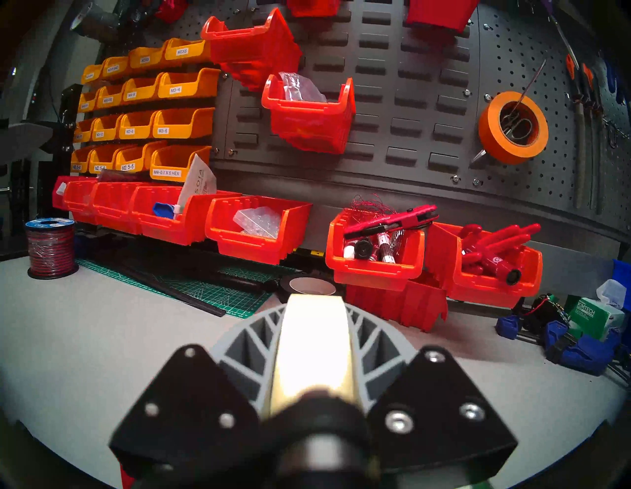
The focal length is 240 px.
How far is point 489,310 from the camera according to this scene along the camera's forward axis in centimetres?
43.9

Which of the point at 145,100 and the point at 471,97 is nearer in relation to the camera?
the point at 471,97

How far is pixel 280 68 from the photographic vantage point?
344mm

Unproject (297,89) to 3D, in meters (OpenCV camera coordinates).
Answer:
(-0.018, -0.204, 0.303)

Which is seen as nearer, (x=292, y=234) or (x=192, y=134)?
(x=292, y=234)

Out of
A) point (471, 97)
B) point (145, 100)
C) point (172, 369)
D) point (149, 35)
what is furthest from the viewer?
point (149, 35)

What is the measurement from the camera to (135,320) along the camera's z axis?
0.27 metres

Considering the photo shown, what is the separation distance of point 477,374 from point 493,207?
29.0 centimetres

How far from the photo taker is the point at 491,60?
1.105ft

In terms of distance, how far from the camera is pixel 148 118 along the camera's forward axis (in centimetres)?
46.2

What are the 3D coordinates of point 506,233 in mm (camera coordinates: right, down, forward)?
(246, -12, 273)

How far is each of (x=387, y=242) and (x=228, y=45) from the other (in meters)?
0.34

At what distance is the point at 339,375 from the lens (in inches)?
3.11

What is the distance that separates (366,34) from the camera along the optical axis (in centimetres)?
37.4

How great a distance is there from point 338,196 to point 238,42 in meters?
0.28

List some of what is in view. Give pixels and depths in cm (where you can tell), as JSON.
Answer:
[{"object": "grey table", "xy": [103, 341], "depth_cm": 21.6}, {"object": "black tape roll", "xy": [309, 285], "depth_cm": 40.8}, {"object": "orange-red bins", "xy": [374, 254]}, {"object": "masking-tape roll", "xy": [312, 348], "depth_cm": 8.8}]

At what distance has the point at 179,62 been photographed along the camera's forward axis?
15.84 inches

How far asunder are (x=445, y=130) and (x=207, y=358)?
1.502 ft
